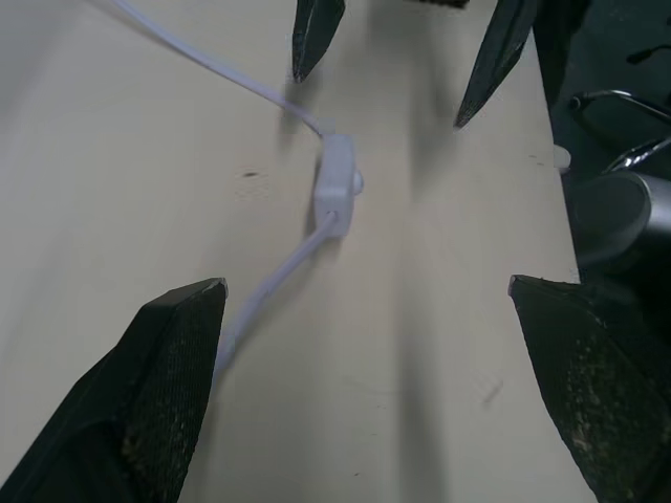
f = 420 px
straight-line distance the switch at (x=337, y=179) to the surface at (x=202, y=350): 110 millimeters
